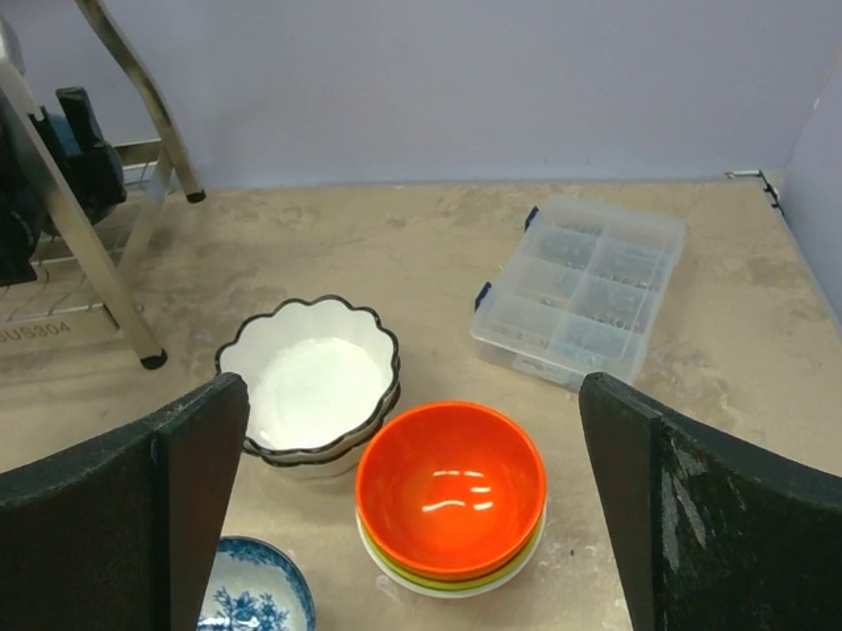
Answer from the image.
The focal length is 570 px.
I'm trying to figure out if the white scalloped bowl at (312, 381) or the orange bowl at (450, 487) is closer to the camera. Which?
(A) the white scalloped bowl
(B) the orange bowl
B
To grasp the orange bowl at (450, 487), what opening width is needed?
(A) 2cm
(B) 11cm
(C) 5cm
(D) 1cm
B
